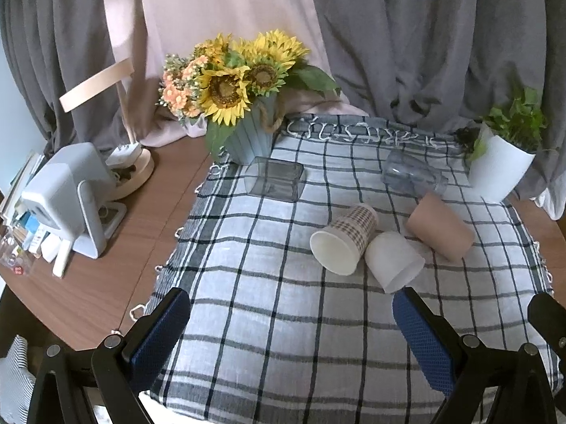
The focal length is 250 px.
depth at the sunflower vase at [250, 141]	46.6 cm
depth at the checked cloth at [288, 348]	27.3 cm
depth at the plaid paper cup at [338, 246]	30.5 cm
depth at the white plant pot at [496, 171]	36.6 cm
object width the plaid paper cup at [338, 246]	5.9 cm
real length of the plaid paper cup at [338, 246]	10.1 cm
